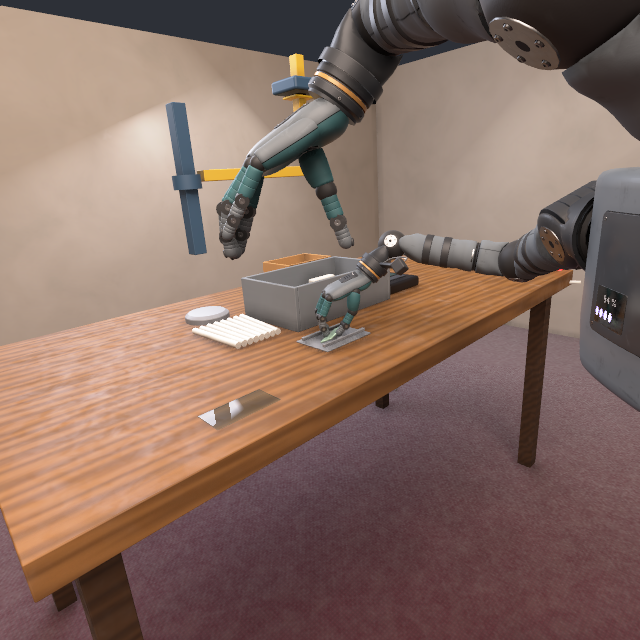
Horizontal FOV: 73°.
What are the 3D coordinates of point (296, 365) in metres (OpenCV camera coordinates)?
(-0.046, 0.089, 0.847)

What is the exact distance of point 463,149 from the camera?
309.3cm

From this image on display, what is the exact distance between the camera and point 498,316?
3.614ft

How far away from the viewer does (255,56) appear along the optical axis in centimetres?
269.6

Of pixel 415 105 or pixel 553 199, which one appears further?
pixel 415 105

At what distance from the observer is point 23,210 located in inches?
79.17

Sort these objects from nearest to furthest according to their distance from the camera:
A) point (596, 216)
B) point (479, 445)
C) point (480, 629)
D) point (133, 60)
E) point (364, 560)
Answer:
point (596, 216), point (480, 629), point (364, 560), point (479, 445), point (133, 60)

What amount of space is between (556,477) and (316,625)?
102.7cm

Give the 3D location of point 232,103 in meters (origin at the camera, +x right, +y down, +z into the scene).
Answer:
(-0.535, -1.325, 2.644)

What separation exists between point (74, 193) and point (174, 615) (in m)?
1.912

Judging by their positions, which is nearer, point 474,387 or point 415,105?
point 474,387

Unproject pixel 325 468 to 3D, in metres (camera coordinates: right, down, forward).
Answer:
(0.022, 0.598, 1.741)

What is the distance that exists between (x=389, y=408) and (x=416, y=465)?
18.14 inches

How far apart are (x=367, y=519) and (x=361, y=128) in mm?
2973

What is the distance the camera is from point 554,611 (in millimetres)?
1120

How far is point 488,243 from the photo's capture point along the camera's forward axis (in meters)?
0.842

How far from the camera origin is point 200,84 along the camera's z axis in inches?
97.86

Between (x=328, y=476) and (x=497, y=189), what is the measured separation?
2329mm

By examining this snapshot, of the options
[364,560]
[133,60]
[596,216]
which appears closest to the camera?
[596,216]

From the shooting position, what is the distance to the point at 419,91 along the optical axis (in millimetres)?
3219

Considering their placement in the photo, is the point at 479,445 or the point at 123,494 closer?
the point at 123,494

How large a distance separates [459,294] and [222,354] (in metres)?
0.715

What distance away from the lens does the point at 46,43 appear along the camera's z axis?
196.2 centimetres
